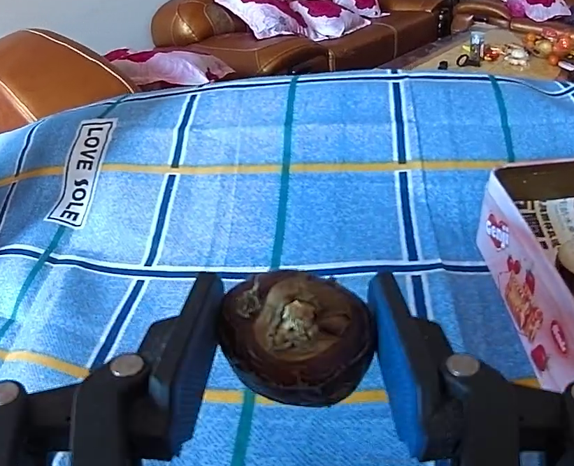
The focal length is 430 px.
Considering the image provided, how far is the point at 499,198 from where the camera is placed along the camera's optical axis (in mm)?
203

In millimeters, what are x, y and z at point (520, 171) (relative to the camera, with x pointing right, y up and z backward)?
(137, 33, -223)

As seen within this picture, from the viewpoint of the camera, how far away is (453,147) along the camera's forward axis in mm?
272

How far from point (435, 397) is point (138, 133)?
293mm

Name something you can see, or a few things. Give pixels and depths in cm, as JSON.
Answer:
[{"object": "blue checked tablecloth", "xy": [342, 209], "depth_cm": 26.7}]

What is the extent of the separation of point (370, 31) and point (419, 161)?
2385mm

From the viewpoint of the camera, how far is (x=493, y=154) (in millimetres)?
266

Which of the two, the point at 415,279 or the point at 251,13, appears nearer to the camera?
the point at 415,279

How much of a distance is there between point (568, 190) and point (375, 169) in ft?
0.437

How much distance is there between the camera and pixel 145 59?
130.7cm

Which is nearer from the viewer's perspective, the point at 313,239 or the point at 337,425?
the point at 337,425

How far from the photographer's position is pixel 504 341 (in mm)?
184

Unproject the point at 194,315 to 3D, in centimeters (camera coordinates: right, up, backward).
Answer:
(-2.2, -2.0, -9.7)

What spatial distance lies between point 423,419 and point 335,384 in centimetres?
2.9

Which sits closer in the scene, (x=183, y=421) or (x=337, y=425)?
(x=183, y=421)

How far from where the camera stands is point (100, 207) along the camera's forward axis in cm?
28.2

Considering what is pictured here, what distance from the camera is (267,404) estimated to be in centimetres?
17.5

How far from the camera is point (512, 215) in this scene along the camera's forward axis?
187mm
